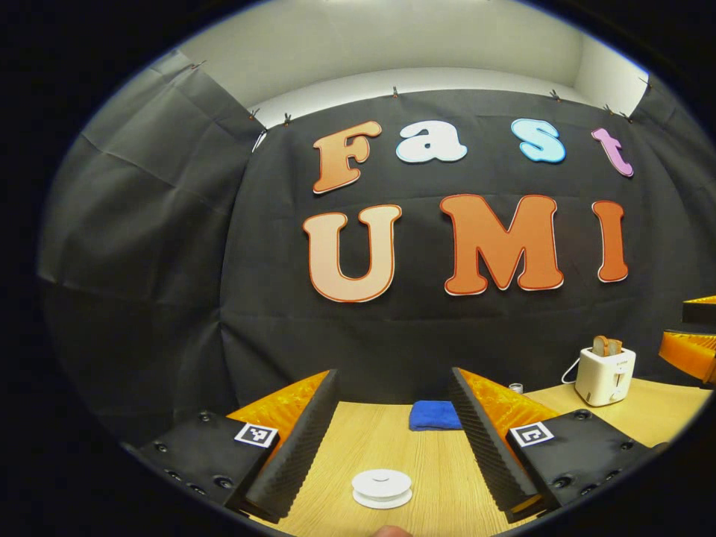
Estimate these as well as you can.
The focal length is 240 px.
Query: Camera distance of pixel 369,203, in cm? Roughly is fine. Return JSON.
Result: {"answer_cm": 71}
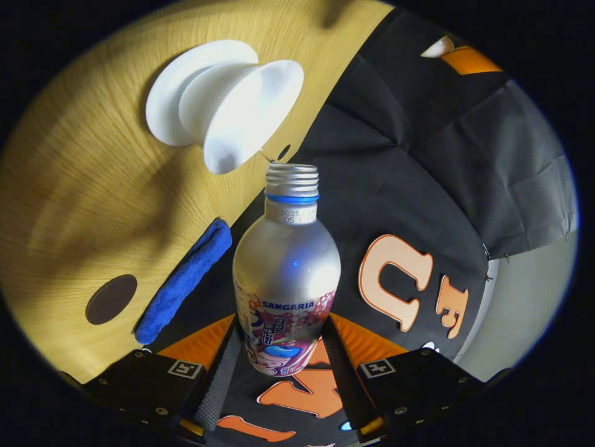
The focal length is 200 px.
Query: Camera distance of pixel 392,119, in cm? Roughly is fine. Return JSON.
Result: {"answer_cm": 51}
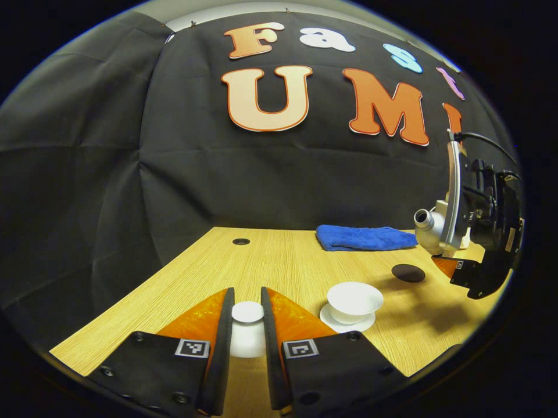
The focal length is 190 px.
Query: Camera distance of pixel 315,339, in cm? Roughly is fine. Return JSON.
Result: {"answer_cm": 7}
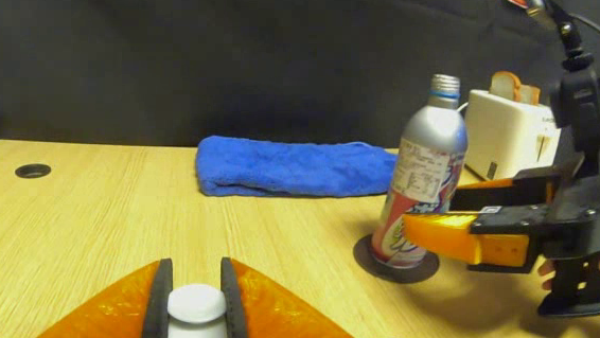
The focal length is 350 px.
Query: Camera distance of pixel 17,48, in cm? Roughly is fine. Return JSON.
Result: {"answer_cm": 36}
